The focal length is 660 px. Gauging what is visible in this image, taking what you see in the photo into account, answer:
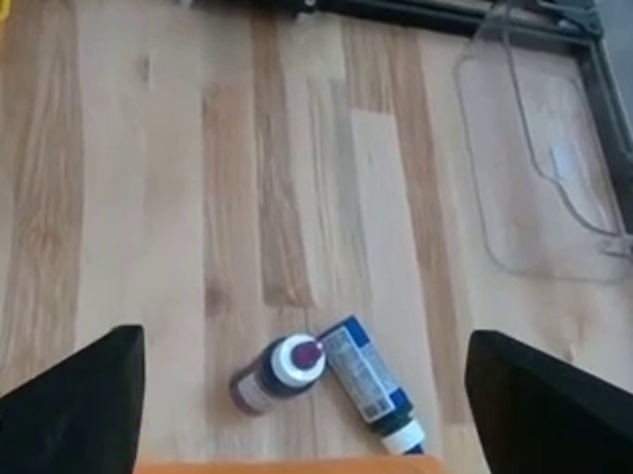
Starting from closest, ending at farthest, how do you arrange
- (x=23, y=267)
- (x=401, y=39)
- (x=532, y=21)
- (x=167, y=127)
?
(x=23, y=267)
(x=167, y=127)
(x=401, y=39)
(x=532, y=21)

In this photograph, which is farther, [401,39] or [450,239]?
[401,39]

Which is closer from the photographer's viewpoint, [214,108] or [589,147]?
[214,108]

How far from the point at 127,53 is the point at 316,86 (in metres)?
0.165

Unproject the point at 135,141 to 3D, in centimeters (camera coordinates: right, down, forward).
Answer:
(-14.0, -7.3, 49.6)

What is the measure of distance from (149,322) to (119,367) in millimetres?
369

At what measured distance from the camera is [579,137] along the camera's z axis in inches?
26.65

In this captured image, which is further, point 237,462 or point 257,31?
point 257,31

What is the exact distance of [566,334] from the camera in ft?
1.876

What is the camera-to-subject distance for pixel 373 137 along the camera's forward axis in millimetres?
584

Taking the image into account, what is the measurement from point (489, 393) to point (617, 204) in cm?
61.7

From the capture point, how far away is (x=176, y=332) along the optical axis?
0.447 m

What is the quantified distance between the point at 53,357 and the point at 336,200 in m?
0.252

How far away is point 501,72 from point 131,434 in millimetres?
646

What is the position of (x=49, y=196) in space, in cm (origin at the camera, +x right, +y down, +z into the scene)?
(-19.0, -2.9, 45.3)

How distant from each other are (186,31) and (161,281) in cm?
23.0

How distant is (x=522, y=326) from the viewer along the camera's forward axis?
557 millimetres

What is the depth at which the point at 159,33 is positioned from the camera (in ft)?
1.789

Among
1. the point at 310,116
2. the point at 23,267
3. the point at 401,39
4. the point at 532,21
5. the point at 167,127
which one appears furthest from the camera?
the point at 532,21

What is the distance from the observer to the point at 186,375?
0.438m

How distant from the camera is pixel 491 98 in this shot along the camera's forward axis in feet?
2.151

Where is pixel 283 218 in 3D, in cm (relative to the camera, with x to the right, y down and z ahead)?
(-2.7, -1.4, 51.6)

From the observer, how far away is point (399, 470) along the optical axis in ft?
1.479
